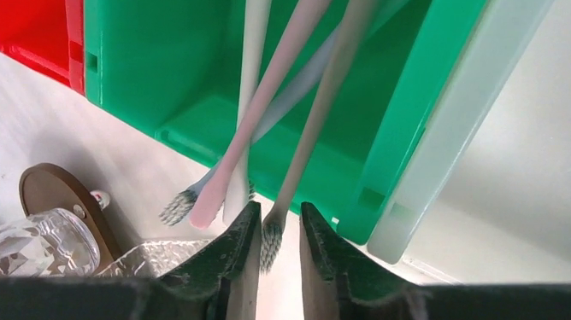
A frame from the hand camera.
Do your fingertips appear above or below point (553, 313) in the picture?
above
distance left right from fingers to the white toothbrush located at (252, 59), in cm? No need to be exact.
left: 1 cm
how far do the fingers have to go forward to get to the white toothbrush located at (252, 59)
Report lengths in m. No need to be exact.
0.04 m
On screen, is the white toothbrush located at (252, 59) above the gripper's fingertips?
yes
